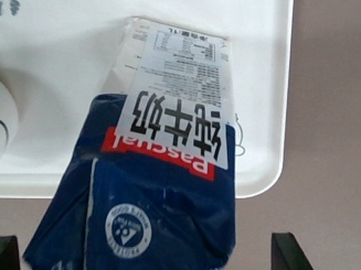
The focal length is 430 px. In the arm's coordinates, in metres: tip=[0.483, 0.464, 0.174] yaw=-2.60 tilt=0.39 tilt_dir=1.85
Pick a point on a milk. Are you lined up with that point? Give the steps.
Milk: pixel (150, 183)
Spot straight below the gripper: (145, 240)
Error right in the picture ~ 0.001 m
Error up in the picture ~ 0.021 m
Picture right, in the arm's axes = (cos(yaw), sin(yaw)) = (cos(-2.60), sin(-2.60)) = (-0.857, -0.516)
Picture up, in the arm's axes = (-sin(yaw), cos(yaw)) = (0.516, -0.857)
Move = error right * picture right + error up * picture up = 0.001 * (-0.857, -0.516) + 0.021 * (0.516, -0.857) = (0.010, -0.019) m
New position = tip + move = (0.483, 0.464) + (0.010, -0.019) = (0.493, 0.445) m
Length of the move = sqrt(0.010**2 + (-0.019)**2) = 0.021 m
Lined up (within 0.02 m)? 0.021 >= 0.02, so no
